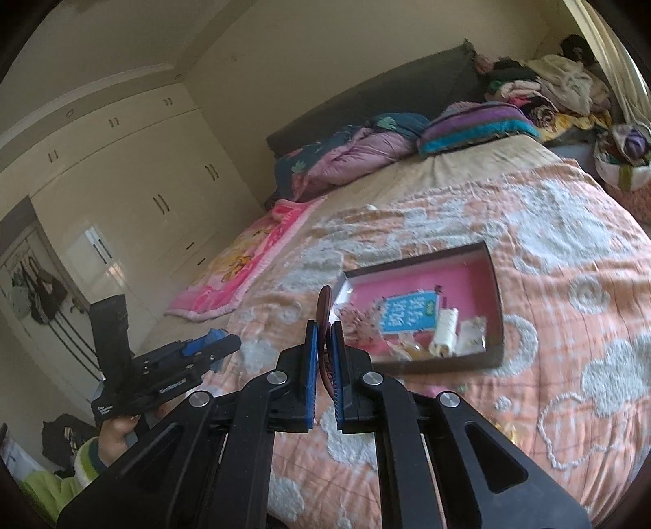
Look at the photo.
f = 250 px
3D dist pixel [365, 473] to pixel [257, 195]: 3.15m
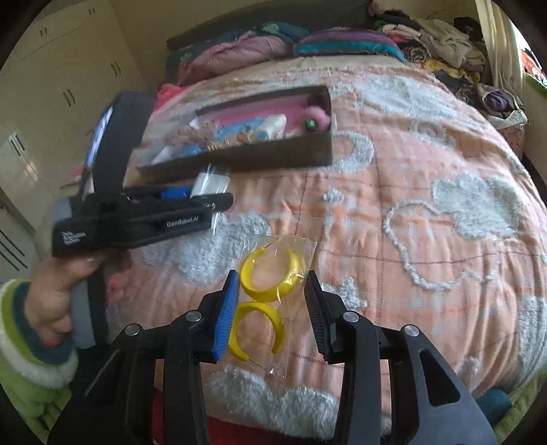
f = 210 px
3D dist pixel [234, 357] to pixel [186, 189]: 0.18m
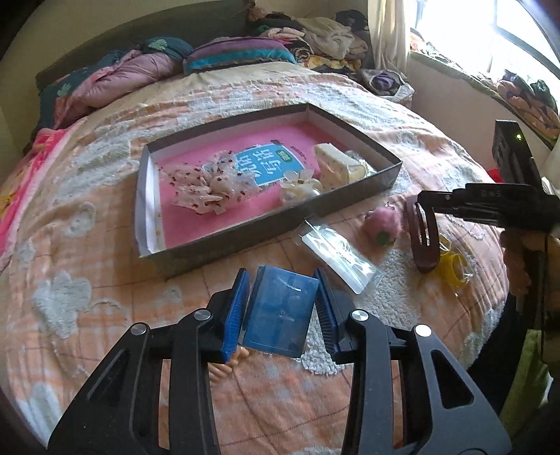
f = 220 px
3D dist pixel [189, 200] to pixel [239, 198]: 0.05m
